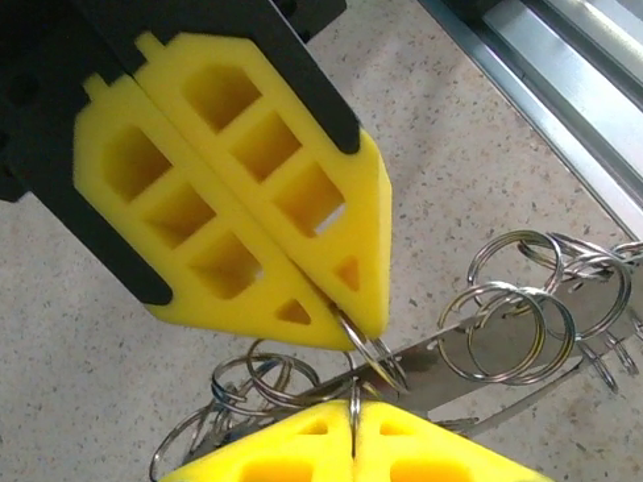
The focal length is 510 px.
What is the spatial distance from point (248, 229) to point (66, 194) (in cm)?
3.2

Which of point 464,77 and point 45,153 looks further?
point 464,77

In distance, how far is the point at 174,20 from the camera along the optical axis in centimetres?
8.4

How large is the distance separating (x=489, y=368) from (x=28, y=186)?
103 millimetres

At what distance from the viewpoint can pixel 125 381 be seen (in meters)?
0.340

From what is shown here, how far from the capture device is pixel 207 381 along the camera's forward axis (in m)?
0.305

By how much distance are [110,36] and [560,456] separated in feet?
0.692

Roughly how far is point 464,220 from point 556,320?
0.457 ft

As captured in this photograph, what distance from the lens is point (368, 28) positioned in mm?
339

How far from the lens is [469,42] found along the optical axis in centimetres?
29.3

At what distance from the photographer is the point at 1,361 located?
16.48 inches

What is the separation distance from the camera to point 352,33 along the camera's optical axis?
34.4 cm

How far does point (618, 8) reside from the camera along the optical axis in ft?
0.828

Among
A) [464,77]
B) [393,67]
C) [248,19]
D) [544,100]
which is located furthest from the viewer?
[393,67]

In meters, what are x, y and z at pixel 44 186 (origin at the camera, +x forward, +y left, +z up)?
(0.091, 0.048, 0.010)

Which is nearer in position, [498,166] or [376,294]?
[376,294]

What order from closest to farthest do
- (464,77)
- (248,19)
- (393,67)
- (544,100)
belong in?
(248,19) < (544,100) < (464,77) < (393,67)

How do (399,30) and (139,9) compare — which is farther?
(399,30)

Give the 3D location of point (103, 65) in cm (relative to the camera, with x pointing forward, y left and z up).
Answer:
(8.8, 3.7, 3.0)

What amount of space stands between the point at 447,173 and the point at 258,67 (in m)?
0.201

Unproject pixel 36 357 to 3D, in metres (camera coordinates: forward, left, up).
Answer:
(0.397, 0.216, -0.089)

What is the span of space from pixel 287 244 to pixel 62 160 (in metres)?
0.041

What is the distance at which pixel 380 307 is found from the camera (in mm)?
94
